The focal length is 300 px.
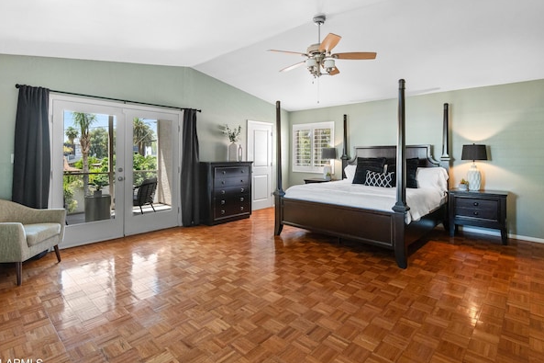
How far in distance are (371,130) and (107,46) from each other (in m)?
4.78

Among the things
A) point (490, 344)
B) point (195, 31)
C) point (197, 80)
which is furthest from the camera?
point (197, 80)

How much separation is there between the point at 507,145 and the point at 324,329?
14.4 feet

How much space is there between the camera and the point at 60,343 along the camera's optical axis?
6.61 feet

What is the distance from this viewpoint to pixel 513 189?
4644 millimetres

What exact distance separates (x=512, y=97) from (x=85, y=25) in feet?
18.7

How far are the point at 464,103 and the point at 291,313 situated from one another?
4.62 meters

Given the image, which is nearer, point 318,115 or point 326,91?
point 326,91

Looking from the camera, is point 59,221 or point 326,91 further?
point 326,91

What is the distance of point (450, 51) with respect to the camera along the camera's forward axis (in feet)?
12.9

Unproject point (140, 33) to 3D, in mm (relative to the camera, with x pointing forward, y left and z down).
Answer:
(3372, 1456, -1639)

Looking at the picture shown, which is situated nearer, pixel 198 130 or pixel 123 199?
pixel 123 199

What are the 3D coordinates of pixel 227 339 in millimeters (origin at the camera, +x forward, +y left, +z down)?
(2067, 303, 1087)

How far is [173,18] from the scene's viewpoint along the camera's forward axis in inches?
122

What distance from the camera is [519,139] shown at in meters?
4.56

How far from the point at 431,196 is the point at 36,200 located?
5.23m

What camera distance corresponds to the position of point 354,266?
349 centimetres

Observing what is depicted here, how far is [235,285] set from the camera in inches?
116

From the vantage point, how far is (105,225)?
14.8ft

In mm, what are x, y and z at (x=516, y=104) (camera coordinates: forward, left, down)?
(4574, -3667, -1156)

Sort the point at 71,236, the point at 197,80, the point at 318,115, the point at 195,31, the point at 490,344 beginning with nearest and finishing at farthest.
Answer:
the point at 490,344 → the point at 195,31 → the point at 71,236 → the point at 197,80 → the point at 318,115

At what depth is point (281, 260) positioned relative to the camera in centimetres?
367

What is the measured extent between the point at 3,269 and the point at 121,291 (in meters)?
1.72
